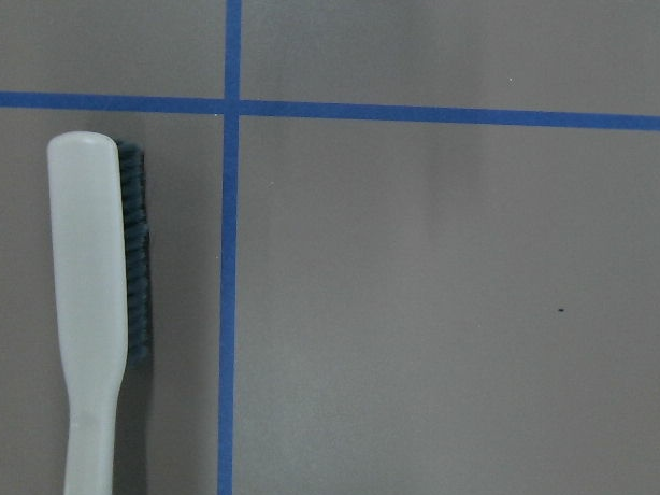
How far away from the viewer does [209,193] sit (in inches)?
13.13

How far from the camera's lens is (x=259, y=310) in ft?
1.112

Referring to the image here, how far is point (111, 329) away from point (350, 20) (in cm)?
24.5

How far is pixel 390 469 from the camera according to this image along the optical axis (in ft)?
1.143

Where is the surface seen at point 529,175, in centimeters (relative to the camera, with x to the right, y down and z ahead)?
(13.8, -4.9, 34.1)

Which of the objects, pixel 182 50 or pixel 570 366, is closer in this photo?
pixel 182 50

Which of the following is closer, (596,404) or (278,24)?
(278,24)

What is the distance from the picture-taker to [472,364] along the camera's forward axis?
0.347 metres

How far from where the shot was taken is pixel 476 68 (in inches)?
13.21

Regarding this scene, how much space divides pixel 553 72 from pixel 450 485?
11.66 inches

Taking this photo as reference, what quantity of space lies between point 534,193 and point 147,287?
0.272 meters

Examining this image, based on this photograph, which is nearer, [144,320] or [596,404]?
[144,320]

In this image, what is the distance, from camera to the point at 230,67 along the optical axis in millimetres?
329

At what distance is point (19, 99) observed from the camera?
0.325 metres

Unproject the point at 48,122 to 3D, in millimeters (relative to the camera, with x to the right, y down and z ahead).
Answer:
(-184, -82, 327)

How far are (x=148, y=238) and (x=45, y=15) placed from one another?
0.157 m

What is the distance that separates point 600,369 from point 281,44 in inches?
12.44

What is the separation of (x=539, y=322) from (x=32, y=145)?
0.362 meters

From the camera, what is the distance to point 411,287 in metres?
0.342

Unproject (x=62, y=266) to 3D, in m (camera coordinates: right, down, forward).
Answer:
(-0.149, 0.011, 0.279)

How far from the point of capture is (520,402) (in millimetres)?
350
